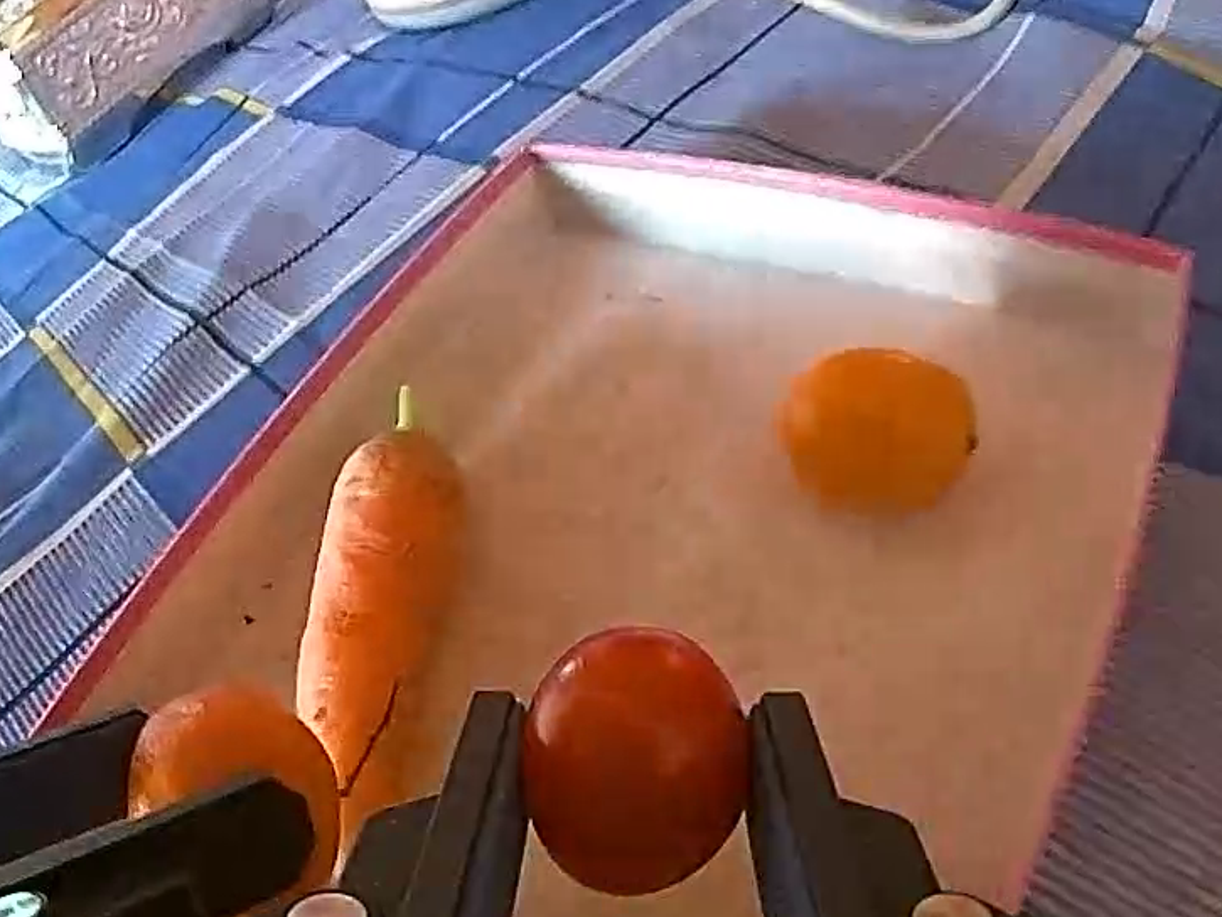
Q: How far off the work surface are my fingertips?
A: The drop is 6.5 centimetres.
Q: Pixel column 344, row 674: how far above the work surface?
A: It's 2.7 centimetres up.
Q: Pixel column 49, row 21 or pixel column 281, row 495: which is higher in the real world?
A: Pixel column 49, row 21 is higher.
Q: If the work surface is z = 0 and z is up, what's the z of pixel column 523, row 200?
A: It's 2.0 centimetres up.
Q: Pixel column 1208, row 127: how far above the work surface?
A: It's 0.0 centimetres up.
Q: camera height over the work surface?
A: It's 18.4 centimetres up.
